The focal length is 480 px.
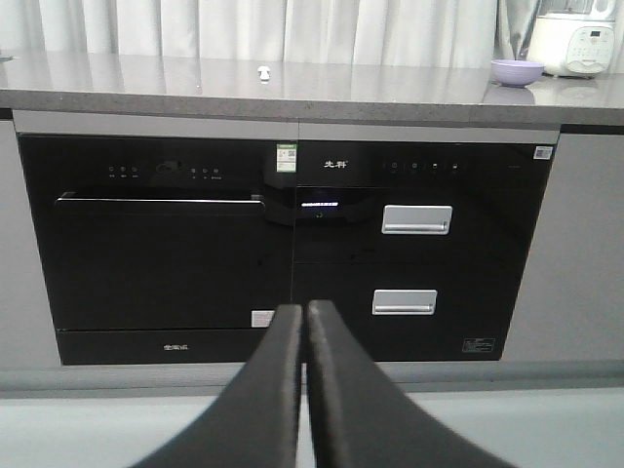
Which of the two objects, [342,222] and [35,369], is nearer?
[342,222]

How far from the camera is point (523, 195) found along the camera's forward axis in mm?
1156

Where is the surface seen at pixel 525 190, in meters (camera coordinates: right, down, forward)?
(0.524, -0.059, 1.152)

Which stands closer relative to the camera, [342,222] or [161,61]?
[342,222]

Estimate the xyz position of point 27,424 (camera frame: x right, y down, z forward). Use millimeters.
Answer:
(-680, 520, 1229)

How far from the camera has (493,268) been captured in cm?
124.0

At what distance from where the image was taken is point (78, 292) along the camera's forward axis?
117.8 centimetres

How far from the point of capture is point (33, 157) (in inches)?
40.79

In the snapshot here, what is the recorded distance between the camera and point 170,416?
1278 mm

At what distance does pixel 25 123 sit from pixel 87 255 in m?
0.319

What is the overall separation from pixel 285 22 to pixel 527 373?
1279mm

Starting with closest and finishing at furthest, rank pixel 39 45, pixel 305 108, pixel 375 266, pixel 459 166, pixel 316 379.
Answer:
pixel 316 379 → pixel 305 108 → pixel 459 166 → pixel 375 266 → pixel 39 45

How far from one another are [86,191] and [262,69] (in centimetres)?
55.6

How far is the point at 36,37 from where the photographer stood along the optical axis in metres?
1.567

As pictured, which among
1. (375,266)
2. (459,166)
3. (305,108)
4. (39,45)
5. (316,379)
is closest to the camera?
(316,379)

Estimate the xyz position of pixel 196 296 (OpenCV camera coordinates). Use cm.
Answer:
(-25.7, 20.1, 121.1)

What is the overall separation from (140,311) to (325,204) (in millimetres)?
530

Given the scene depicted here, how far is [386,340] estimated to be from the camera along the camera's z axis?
1321 mm

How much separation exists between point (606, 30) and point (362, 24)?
2.309ft

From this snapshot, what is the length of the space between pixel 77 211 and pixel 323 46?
93.4 centimetres

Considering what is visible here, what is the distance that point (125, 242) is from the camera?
1.130 m

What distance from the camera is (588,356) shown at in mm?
1385

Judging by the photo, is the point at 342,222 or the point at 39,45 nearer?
the point at 342,222
